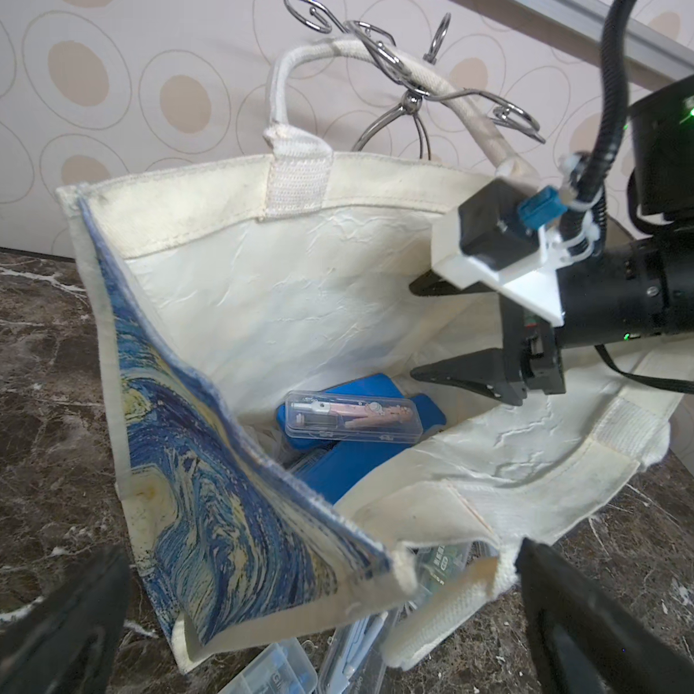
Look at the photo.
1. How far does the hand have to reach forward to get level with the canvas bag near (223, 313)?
about 0.15 m
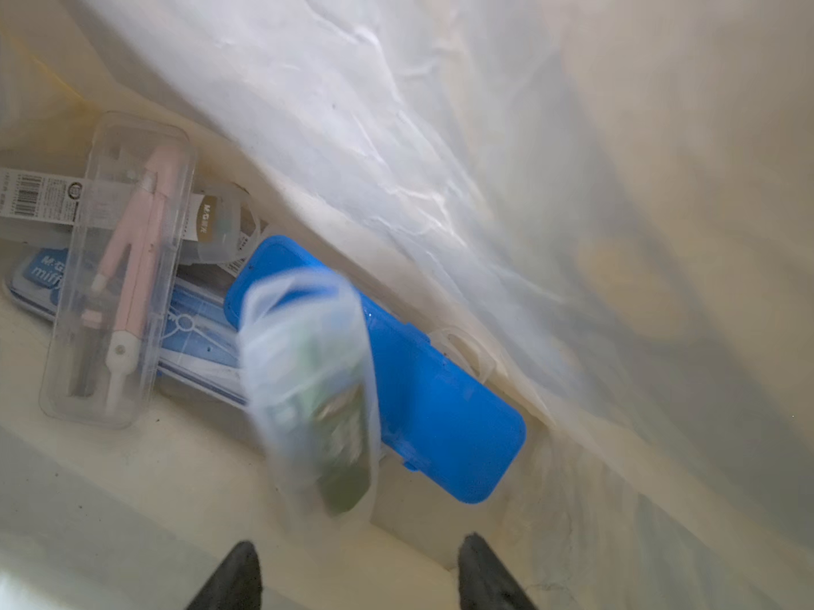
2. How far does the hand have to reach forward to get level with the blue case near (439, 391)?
about 0.09 m
